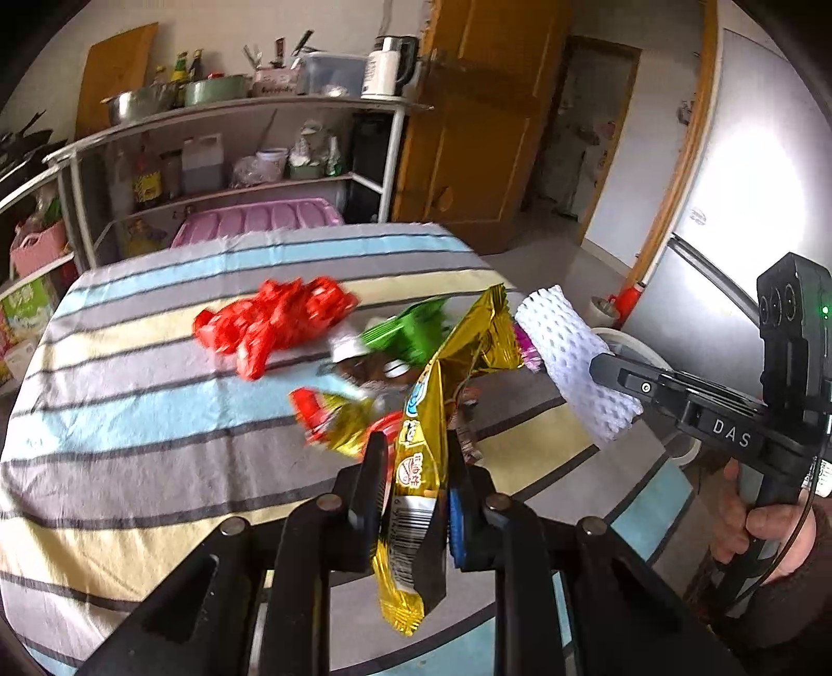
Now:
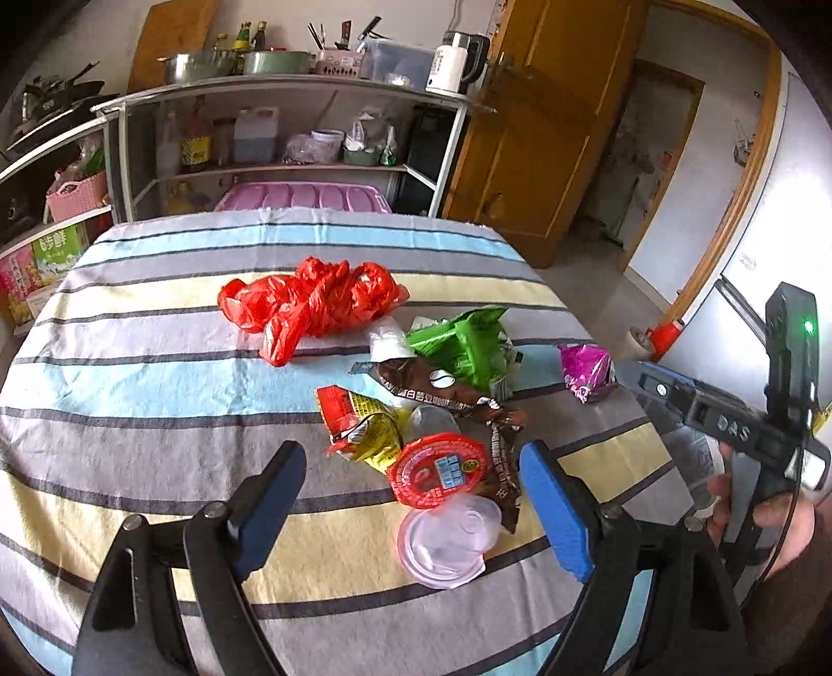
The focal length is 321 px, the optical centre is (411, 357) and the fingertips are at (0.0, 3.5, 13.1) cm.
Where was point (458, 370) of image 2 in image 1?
[412, 359]
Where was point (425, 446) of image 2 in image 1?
[386, 425]
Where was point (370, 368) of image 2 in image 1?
[333, 369]
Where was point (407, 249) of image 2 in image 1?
[357, 257]
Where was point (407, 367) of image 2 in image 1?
[366, 362]
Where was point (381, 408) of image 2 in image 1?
[347, 400]
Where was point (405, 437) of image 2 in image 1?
[371, 421]
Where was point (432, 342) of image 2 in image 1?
[384, 338]
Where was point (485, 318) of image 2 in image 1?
[428, 310]
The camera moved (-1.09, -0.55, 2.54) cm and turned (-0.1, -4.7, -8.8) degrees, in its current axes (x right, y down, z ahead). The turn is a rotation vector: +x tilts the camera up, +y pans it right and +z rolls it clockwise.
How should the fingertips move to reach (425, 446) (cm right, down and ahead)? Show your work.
Same point in image 1: (386, 425)
Lens distortion: small
Without the rotation = (386, 425) rotated by (0.1, 4.7, 8.8) degrees = (402, 422)
Parallax in y = 422 - 446 = -24 px
Pixels from centre = 422 - 357 = 65 px
Depth = (focal length * move down - pixels from centre * move ahead) / parallax = (321 * (-0.55) - 65 * 2.54) / (-24) = (-176.55 - 165.1) / (-24) = -341.65 / (-24) = 14.2 cm
Right of the camera = (x - centre x) * depth / focal length = (425 - 411) * 14.2 / 321 = 0.6 cm
Down from the camera = (y - centre y) * depth / focal length = (446 - 357) * 14.2 / 321 = 3.9 cm
Offset = (right, down, depth) - fingertips = (0.6, 3.9, 14.2) - (0.0, 3.5, 13.1) = (0.6, 0.4, 1.1) cm
Between the fingers? maybe
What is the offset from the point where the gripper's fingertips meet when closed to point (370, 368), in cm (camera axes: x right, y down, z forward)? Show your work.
Same point in image 1: (333, 369)
Lens distortion: too large to triangulate
Depth ≈ 17.5 cm
Right of the camera = (x - centre x) * depth / focal length = (370 - 411) * 17.5 / 321 = -2.2 cm
Down from the camera = (y - centre y) * depth / focal length = (368 - 357) * 17.5 / 321 = 0.6 cm
Offset = (right, down, depth) - fingertips = (-2.2, 0.6, 17.5) - (0.0, 3.5, 13.1) = (-2.2, -2.9, 4.4) cm
Between the fingers? no
